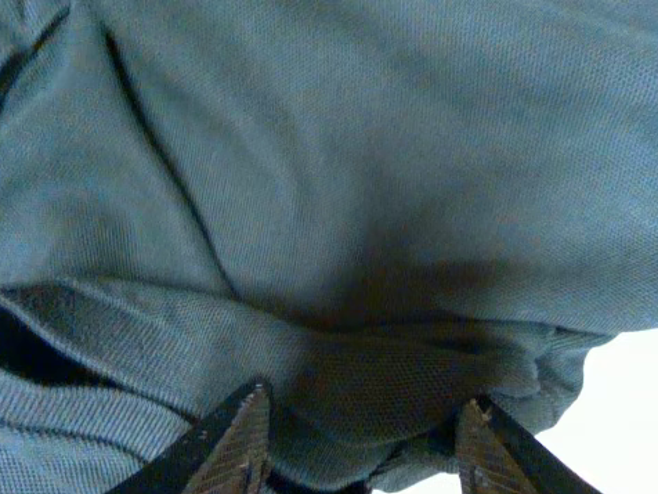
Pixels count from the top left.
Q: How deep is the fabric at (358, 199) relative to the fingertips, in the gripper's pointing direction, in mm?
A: 36 millimeters
